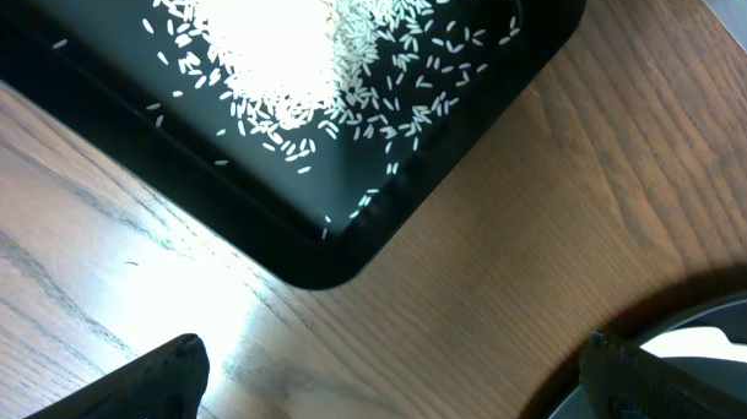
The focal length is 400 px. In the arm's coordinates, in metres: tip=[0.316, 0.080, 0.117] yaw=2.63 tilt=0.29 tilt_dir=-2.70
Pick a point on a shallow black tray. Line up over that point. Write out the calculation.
Shallow black tray: at (254, 206)
Spot straight below the gripper: (357, 233)
Error right in the picture ≈ -0.051 m
Error up in the picture ≈ 0.013 m
Picture right, in the arm's axes = (cos(yaw), sin(yaw)) = (cos(2.63), sin(2.63)) = (-0.872, 0.490)
Picture up, in the arm's axes = (-sin(yaw), cos(yaw)) = (-0.490, -0.872)
Move = error right × picture right + error up × picture up = -0.051 × (-0.872, 0.490) + 0.013 × (-0.490, -0.872) = (0.038, -0.036) m
New position = tip + move = (0.316, 0.080) + (0.038, -0.036) = (0.354, 0.044) m
Distance to move = √(0.038² + (-0.036)²) = 0.052 m
Lined up before the move (within 0.02 m)? 0.052 ≥ 0.02, so no
